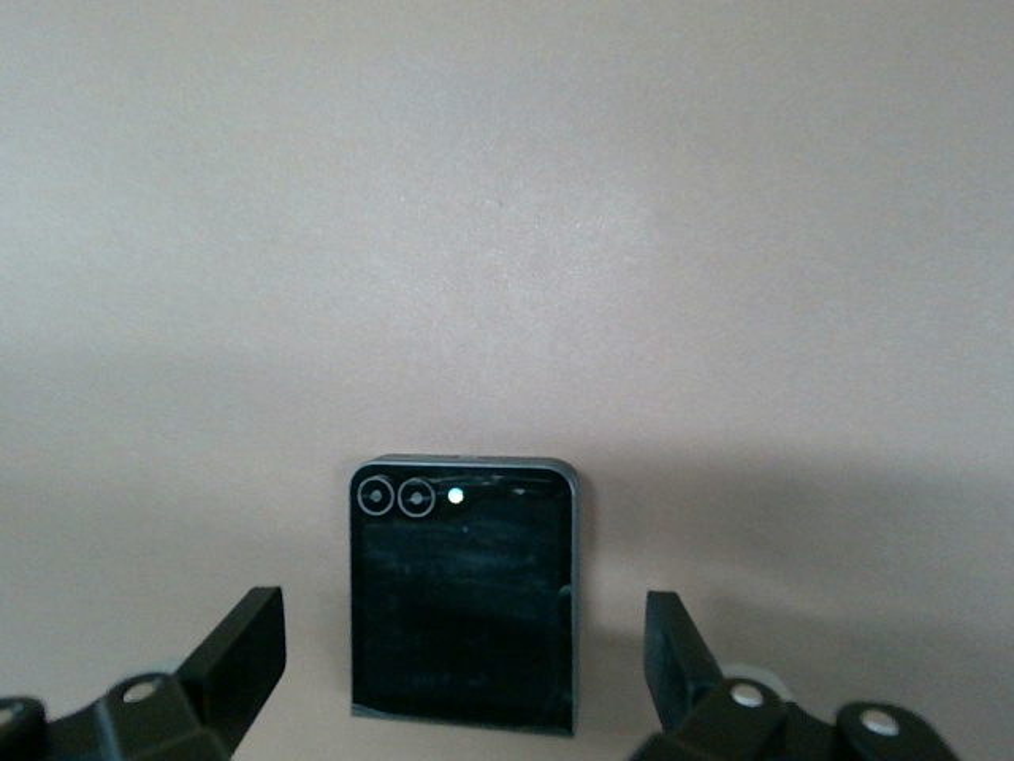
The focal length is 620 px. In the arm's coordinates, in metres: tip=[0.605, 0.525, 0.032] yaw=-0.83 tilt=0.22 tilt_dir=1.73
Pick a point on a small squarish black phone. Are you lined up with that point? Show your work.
Small squarish black phone: at (463, 595)
Spot straight below the gripper: (487, 581)
Offset right in the picture ≈ -0.007 m
Offset up in the picture ≈ -0.005 m
Picture right, in the arm's axes = (cos(yaw), sin(yaw)) = (cos(-0.83), sin(-0.83)) = (0.675, -0.738)
Picture up, in the arm's axes = (-sin(yaw), cos(yaw)) = (0.738, 0.675)
Move = offset right × picture right + offset up × picture up = -0.007 × (0.675, -0.738) + (-0.005) × (0.738, 0.675) = (-0.008, 0.002) m
Target = tip + move = (0.605, 0.525) + (-0.008, 0.002) = (0.597, 0.527) m
Length of the move = √((-0.008)² + 0.002²) = 0.008 m
Lined up (within 0.02 m)? 0.008 < 0.02, so yes
